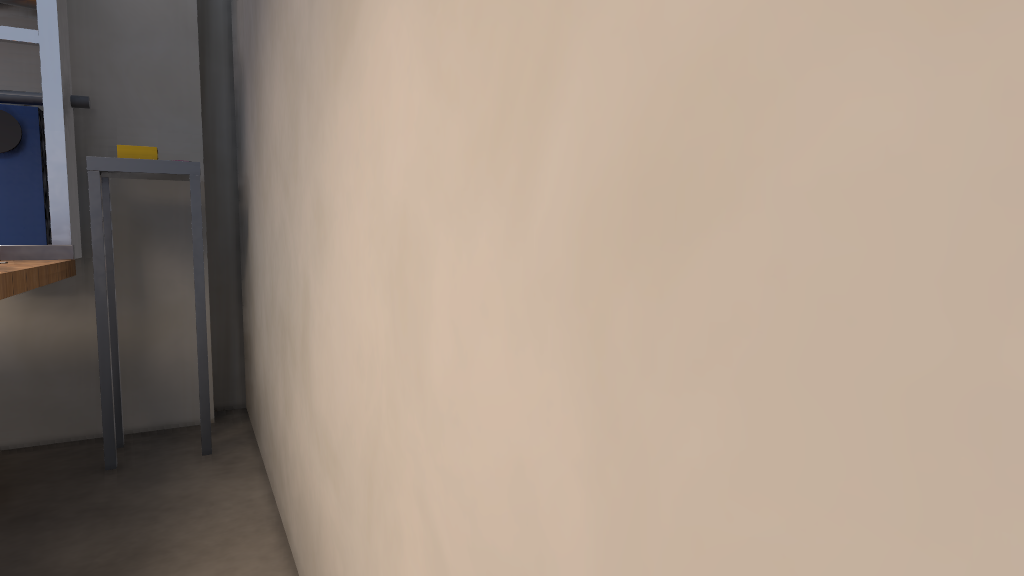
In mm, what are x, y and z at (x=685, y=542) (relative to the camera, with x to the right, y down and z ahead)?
(84, 124, 293)

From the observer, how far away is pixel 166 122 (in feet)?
8.600

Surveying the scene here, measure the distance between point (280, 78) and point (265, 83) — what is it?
1.091 ft

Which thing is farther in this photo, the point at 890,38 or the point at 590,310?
the point at 590,310

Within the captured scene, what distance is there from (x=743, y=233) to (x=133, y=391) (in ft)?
9.848

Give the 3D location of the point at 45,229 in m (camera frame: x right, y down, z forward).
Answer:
(-1.779, -0.223, 2.292)

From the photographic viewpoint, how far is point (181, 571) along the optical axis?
155.7 cm

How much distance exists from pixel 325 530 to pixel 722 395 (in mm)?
1098

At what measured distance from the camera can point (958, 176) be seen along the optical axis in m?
0.182

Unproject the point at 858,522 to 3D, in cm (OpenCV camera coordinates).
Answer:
(12.4, 8.4, 21.5)

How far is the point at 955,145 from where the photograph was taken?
0.600 ft

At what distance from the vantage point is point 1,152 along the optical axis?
2198 millimetres

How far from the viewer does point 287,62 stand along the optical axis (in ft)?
4.489

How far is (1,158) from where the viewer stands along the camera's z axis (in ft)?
7.269

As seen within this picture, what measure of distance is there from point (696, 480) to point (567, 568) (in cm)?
14.8

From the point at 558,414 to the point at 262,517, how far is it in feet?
5.854

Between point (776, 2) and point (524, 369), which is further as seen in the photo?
point (524, 369)

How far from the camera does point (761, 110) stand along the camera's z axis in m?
0.244

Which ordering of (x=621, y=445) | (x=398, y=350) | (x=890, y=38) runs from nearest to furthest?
(x=890, y=38)
(x=621, y=445)
(x=398, y=350)

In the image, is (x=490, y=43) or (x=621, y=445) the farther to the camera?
(x=490, y=43)

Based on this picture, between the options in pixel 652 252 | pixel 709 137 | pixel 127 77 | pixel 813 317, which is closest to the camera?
pixel 813 317

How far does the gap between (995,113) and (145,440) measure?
9.888 ft

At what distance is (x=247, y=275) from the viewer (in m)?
2.644
